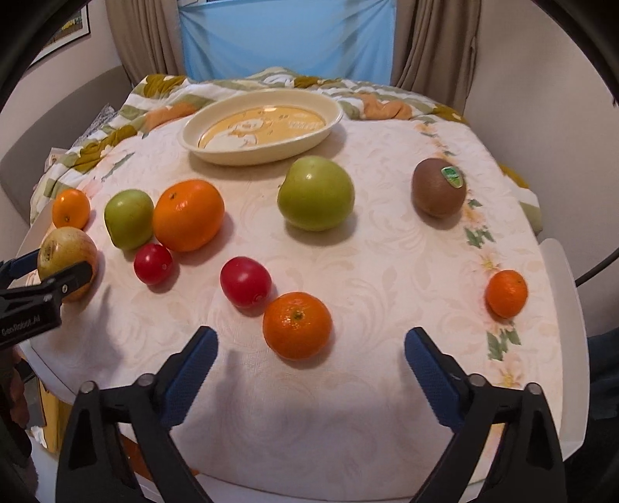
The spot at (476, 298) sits 14.8cm from the camera.
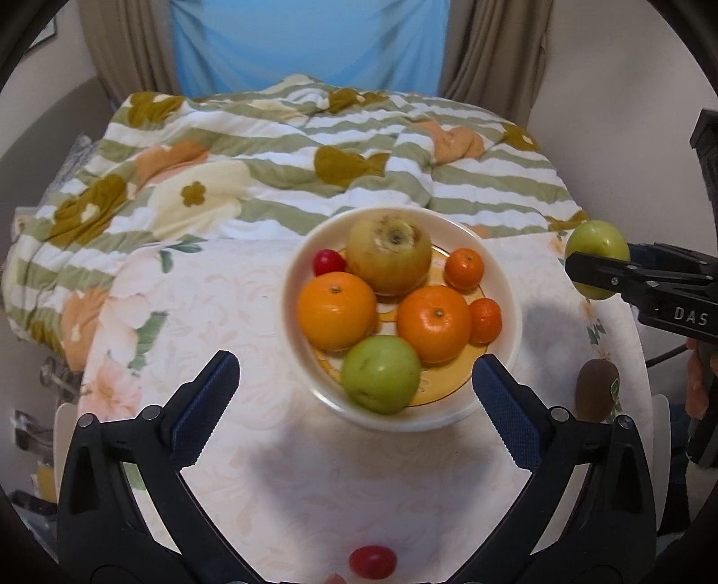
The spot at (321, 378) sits 18.5cm from the camera.
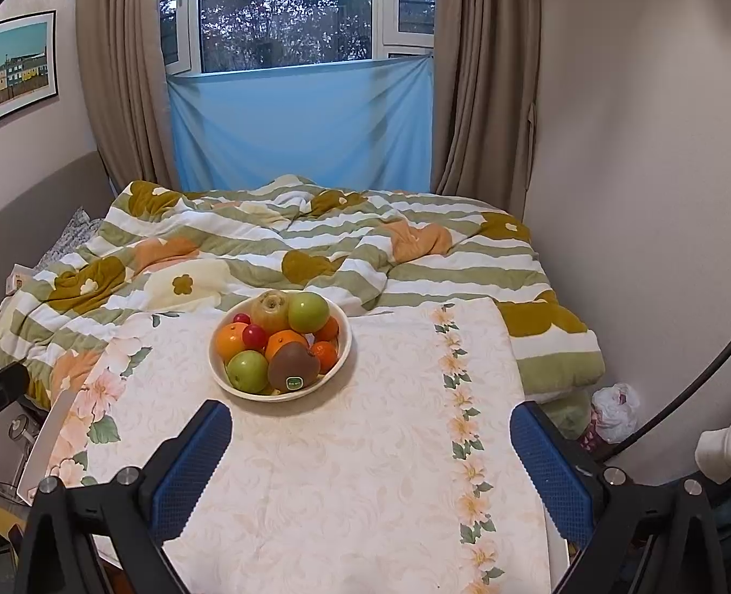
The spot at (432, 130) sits 133.4cm from the camera.
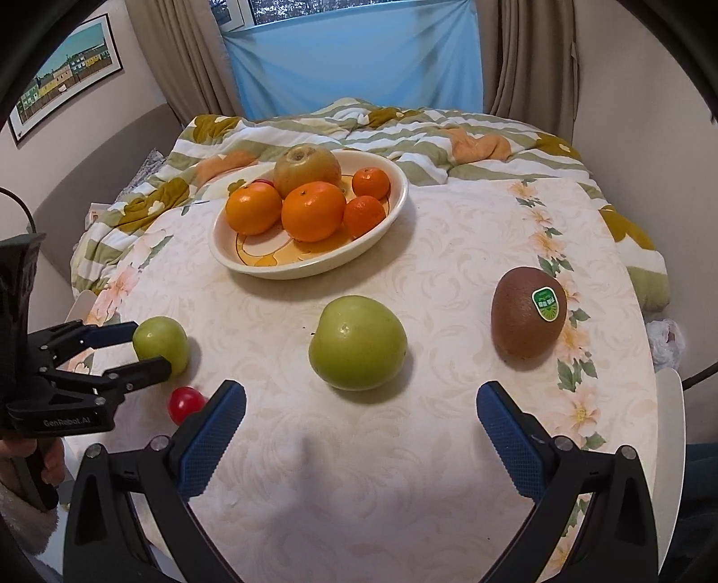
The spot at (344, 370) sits 13.9cm from the camera.
